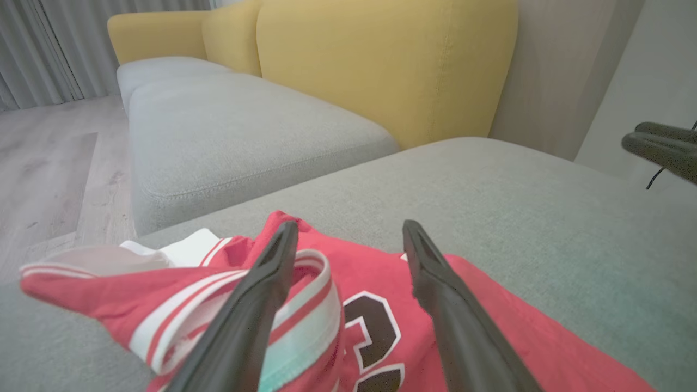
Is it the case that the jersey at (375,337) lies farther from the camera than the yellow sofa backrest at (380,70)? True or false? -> false
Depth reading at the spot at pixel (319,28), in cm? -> 85.3
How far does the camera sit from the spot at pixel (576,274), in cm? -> 21.9
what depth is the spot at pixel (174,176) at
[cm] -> 43.4
